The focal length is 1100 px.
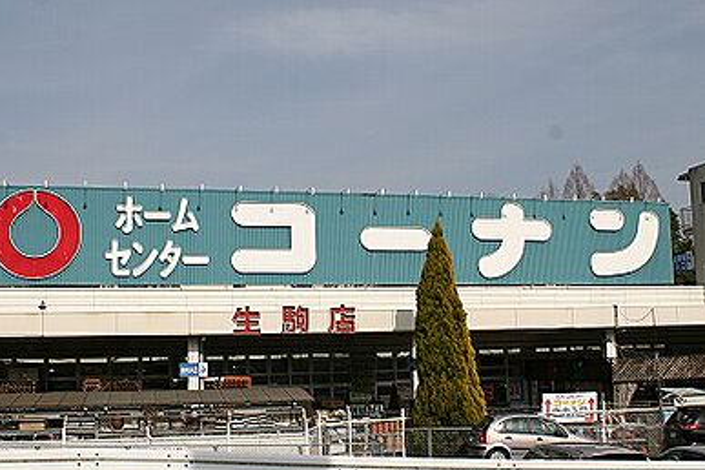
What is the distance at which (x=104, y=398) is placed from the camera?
103ft

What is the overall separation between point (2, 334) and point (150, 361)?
24.1ft

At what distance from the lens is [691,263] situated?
48358 mm

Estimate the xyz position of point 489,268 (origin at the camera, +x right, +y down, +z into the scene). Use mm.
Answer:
(5031, 1243, 40494)

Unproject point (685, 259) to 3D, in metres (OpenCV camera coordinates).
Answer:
(14.89, 1.10, 48.99)

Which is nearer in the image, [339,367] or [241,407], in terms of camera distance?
[241,407]

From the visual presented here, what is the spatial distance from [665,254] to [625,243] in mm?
1754

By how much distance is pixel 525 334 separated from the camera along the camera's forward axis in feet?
137

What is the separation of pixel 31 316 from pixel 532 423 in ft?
52.8

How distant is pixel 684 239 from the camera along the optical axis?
63.6 meters

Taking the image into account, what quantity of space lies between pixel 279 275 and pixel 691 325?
49.6 ft

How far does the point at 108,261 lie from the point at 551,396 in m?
15.3

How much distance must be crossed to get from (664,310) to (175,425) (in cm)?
1844

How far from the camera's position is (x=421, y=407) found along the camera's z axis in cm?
3020

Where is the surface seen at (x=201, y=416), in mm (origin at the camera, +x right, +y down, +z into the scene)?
(-4278, 5129, 31110)

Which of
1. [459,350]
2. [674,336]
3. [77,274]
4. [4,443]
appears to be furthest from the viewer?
[674,336]

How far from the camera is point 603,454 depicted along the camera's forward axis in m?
17.0

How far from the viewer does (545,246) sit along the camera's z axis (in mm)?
41389

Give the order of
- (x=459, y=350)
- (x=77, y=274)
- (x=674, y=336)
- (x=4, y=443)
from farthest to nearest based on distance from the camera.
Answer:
(x=674, y=336)
(x=77, y=274)
(x=459, y=350)
(x=4, y=443)

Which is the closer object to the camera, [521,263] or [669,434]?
[669,434]

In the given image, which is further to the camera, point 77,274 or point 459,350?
point 77,274

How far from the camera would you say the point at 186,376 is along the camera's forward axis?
34.2 metres

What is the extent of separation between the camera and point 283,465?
12574 millimetres
